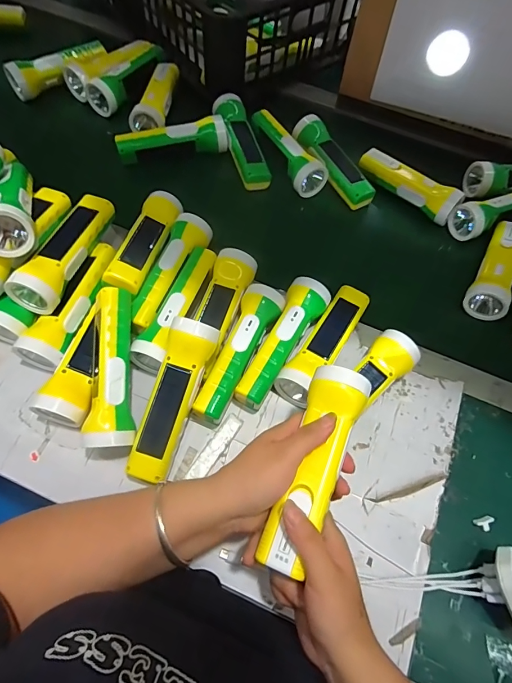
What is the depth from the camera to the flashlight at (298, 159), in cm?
61.5
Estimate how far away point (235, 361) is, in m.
0.435
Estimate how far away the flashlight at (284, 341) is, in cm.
46.2
